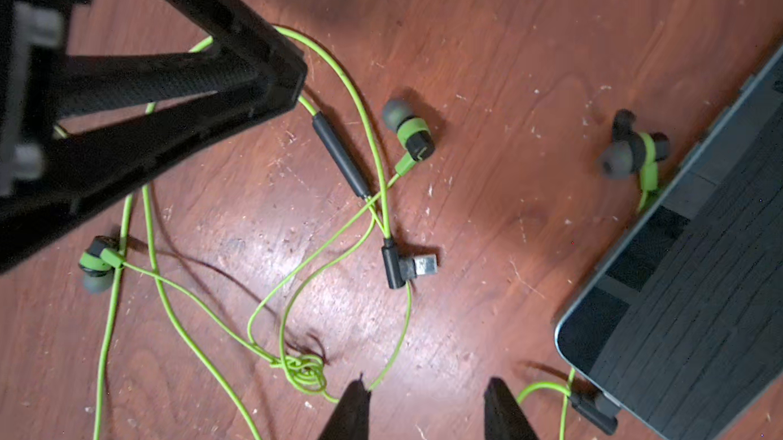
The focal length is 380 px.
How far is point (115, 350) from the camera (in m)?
0.186
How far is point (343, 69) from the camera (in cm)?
15.3
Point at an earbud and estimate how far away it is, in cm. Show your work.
Position in the image: (99, 274)
Opposite edges: (93, 293), (101, 236)
Apparent size = √((101 - 93)² + (293 - 236)²) = 58 px
Real size ≈ 2.5 cm
Distance = focal length · real size / apparent size = 380 · 2.5 / 58 = 16.4 cm
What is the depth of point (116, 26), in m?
0.164
